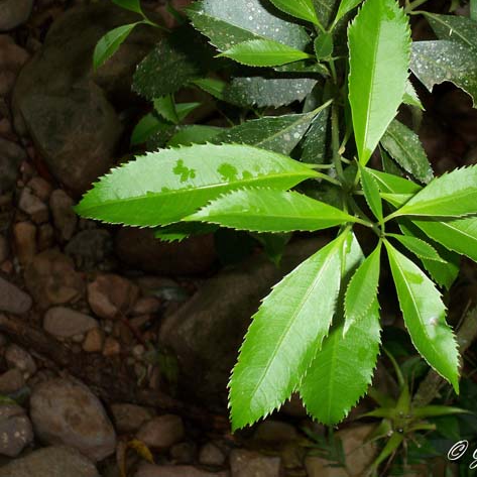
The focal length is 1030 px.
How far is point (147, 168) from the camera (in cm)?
47.3
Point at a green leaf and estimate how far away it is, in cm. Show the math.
Pixel: (185, 183)
Edges: (78, 205), (314, 170)
Size in the image = √((314 − 78)² + (205 − 170)²) = 239 px
Actual size ≈ 11.0 cm
Distance from the camera = focal length × actual size / size in the image = 1030 × 11.0 / 239 = 47.4 cm
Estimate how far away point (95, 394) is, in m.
0.914
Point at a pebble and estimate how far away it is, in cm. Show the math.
Pixel: (72, 418)
Edges: (34, 388), (114, 451)
Size in the image = √((114 − 34)² + (451 − 388)²) = 102 px
Actual size ≈ 8.8 cm
Distance from the camera = focal length × actual size / size in the image = 1030 × 8.8 / 102 = 88.9 cm
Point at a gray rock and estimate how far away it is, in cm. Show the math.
Pixel: (77, 94)
Edges: (61, 181), (95, 5)
Size in the image = √((95 − 61)² + (181 − 5)²) = 179 px
Actual size ≈ 16.5 cm
Distance from the camera = focal length × actual size / size in the image = 1030 × 16.5 / 179 = 94.9 cm
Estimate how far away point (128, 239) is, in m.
0.961
